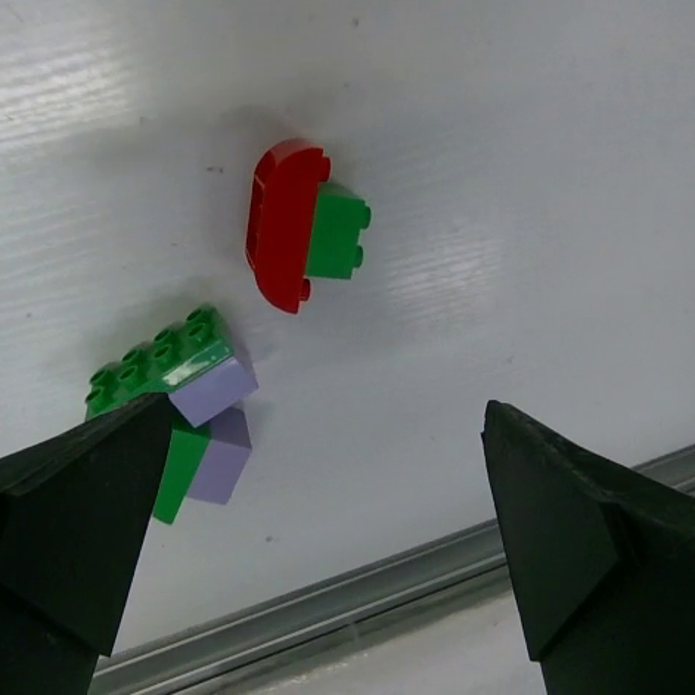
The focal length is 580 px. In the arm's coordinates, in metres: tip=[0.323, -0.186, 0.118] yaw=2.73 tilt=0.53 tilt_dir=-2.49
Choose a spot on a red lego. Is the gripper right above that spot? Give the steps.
Red lego: at (292, 167)
Spot straight below the gripper: (273, 302)
Error right in the picture ≈ 0.009 m
Error up in the picture ≈ 0.050 m
Picture right, in the arm's axes = (cos(yaw), sin(yaw)) = (cos(2.73), sin(2.73)) = (-0.916, 0.400)
Picture up, in the arm's axes = (-sin(yaw), cos(yaw)) = (-0.400, -0.916)
Move = error right × picture right + error up × picture up = 0.009 × (-0.916, 0.400) + 0.050 × (-0.400, -0.916) = (-0.028, -0.042) m
New position = tip + move = (0.323, -0.186) + (-0.028, -0.042) = (0.295, -0.228) m
Length of the move = √((-0.028)² + (-0.042)²) = 0.050 m
Lined up (within 0.02 m)? 0.050 ≥ 0.02, so no
